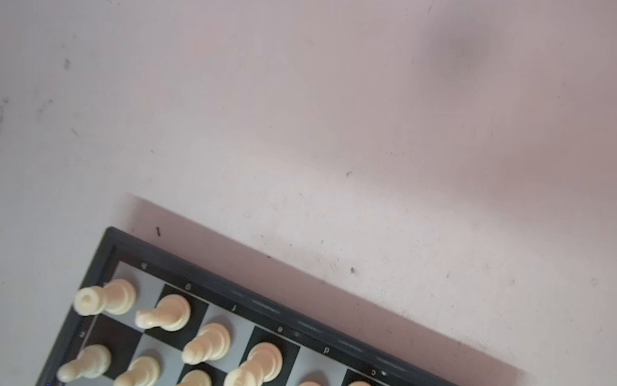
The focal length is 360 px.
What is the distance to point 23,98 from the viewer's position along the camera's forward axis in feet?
0.855

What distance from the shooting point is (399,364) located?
0.586 ft

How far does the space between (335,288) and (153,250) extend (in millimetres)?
104

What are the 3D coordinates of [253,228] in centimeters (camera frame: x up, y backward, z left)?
(-2.1, -22.4, 3.2)

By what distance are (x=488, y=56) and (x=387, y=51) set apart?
0.065 metres

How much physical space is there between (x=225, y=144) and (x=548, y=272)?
21.3 centimetres

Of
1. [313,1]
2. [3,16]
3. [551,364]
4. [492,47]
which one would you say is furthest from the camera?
[3,16]

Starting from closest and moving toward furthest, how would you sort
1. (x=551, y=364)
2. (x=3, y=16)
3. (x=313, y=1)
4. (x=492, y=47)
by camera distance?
(x=551, y=364) → (x=492, y=47) → (x=313, y=1) → (x=3, y=16)

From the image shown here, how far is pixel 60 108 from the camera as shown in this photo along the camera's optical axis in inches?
10.07

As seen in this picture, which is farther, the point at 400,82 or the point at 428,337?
the point at 400,82

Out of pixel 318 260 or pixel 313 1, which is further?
pixel 313 1

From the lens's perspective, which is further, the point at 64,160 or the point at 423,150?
the point at 64,160

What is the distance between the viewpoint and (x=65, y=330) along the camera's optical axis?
8.19 inches

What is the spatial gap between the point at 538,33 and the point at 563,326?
0.571 ft

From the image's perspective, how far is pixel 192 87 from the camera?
0.245 metres

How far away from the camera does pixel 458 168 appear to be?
0.697 feet

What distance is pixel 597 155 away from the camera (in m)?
0.201

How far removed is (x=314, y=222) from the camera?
0.220 m

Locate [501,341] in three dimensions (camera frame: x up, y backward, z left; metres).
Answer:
(-0.083, -0.192, -0.115)

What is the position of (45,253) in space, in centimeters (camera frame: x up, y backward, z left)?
(-3.6, -24.1, 16.0)

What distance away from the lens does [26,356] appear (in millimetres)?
233

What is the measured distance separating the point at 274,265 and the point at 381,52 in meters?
0.144

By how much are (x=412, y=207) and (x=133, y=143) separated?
180 millimetres
